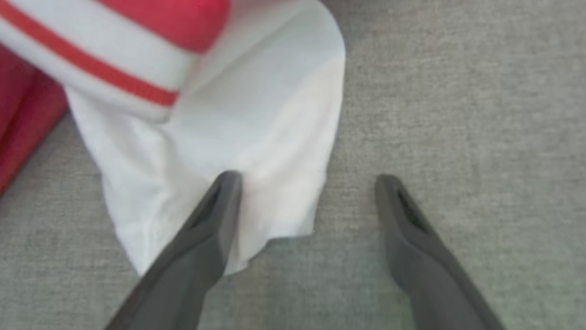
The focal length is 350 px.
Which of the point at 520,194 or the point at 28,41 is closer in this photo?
the point at 28,41

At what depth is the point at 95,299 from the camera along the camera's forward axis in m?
0.10

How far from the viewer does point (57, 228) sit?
0.362 ft

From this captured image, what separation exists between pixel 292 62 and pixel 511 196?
2.87 inches

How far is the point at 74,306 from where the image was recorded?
0.335 ft

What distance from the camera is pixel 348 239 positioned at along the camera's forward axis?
0.09 meters

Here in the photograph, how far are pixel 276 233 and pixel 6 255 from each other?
0.291ft

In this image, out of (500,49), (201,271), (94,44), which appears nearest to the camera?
(94,44)

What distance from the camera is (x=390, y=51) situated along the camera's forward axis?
107 mm

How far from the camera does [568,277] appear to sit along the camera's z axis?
0.263 feet

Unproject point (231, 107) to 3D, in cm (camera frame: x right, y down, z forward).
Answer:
(-1.9, -1.8, 10.8)

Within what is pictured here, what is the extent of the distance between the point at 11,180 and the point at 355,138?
0.12 meters

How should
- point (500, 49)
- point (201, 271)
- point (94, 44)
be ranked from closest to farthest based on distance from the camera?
point (94, 44), point (201, 271), point (500, 49)

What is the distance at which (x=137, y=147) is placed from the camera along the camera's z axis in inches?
4.12

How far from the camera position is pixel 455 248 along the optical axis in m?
0.09

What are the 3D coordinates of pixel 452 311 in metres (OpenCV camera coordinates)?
(0.030, 0.028, 0.064)

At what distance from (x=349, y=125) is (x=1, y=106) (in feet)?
0.33

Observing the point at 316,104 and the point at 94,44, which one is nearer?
the point at 94,44

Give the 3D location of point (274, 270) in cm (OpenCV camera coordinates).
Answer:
(-0.5, 2.8, 9.4)

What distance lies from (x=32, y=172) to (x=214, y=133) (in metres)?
0.07

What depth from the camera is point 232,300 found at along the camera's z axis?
9.4 cm

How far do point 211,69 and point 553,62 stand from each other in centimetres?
10.2

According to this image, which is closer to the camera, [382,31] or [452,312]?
[452,312]
